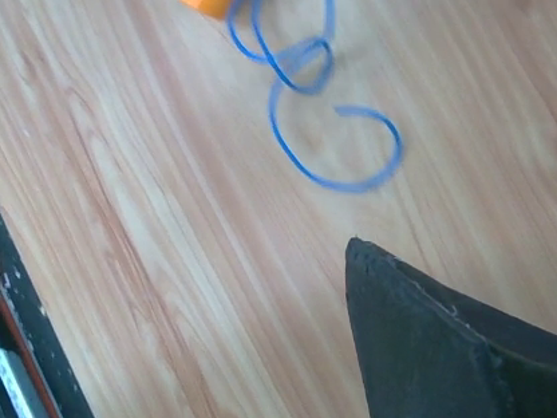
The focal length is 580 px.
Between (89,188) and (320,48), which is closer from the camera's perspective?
(320,48)

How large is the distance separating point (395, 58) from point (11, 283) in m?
0.24

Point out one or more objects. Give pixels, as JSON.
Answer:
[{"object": "blue cable", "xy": [293, 70]}]

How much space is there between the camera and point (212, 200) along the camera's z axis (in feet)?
0.86

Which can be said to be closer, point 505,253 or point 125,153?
point 505,253

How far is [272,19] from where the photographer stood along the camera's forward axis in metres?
0.24

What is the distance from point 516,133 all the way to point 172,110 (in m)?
0.14

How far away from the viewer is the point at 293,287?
0.846 ft

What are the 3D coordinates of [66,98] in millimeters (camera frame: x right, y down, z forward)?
(-106, -55, 274)

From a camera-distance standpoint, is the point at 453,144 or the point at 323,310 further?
the point at 323,310

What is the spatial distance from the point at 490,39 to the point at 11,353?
286 mm

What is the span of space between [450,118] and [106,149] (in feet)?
0.51

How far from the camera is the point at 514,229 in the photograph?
23.1 cm

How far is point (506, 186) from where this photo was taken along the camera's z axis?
229 millimetres

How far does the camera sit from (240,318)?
0.877 ft

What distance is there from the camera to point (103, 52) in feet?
0.87

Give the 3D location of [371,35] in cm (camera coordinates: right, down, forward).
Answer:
(3.6, -6.9, 23.3)

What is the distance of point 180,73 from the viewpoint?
0.840 ft
